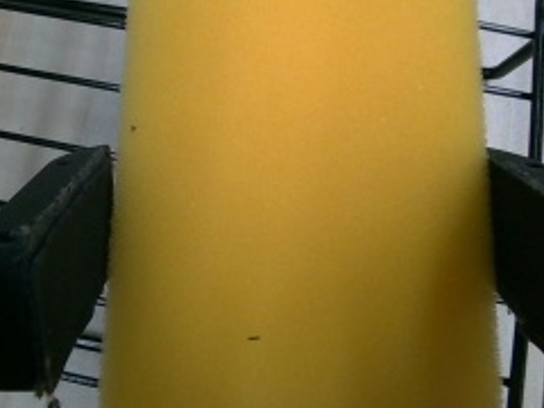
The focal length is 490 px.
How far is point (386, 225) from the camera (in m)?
0.089
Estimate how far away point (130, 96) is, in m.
0.094
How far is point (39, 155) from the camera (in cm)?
15.6
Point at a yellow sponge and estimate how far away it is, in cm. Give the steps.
Location: (302, 279)
Opposite edges: (119, 166), (486, 166)
Size in pixels = 486 - 119 = 367 px
Real size ≈ 6.0 cm
Depth = focal length · real size / size in pixels = 490 · 6.0 / 367 = 8.0 cm
